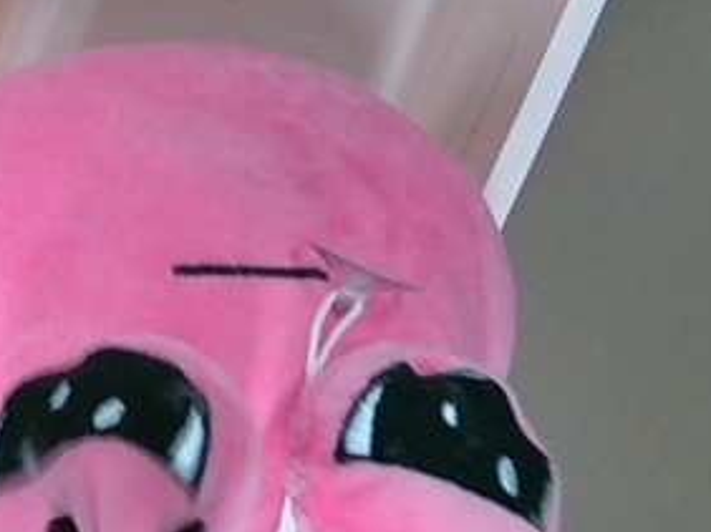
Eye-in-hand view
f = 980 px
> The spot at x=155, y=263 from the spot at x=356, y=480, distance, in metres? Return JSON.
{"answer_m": 0.060}
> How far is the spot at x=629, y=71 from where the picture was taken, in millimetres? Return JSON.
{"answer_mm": 484}
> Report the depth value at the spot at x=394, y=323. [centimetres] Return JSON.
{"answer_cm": 19.8}
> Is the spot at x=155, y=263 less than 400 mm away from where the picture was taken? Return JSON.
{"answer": true}
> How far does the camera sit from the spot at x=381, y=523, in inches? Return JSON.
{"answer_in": 6.5}
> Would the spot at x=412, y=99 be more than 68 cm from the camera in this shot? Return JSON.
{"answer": false}
